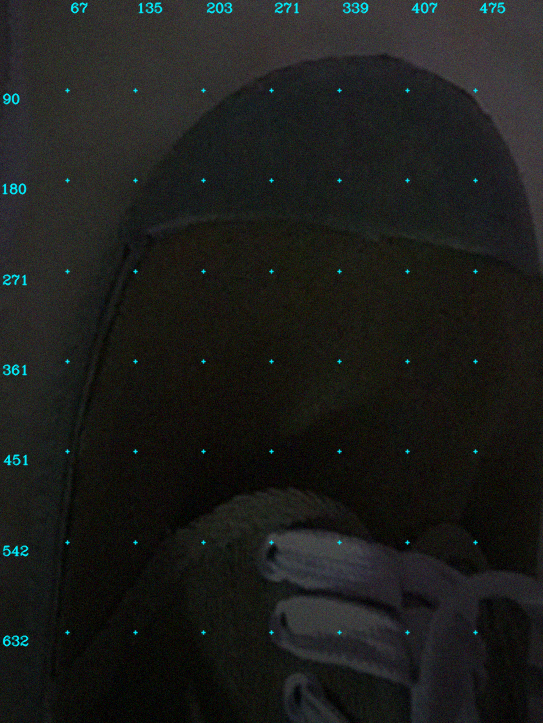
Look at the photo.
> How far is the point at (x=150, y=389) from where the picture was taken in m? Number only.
0.19
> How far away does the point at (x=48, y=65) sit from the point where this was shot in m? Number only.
0.22
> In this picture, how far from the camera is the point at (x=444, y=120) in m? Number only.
0.22
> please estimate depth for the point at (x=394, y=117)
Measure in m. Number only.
0.21
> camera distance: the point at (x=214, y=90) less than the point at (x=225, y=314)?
no
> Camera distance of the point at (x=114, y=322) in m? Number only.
0.19
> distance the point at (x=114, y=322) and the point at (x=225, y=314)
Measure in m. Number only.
0.02
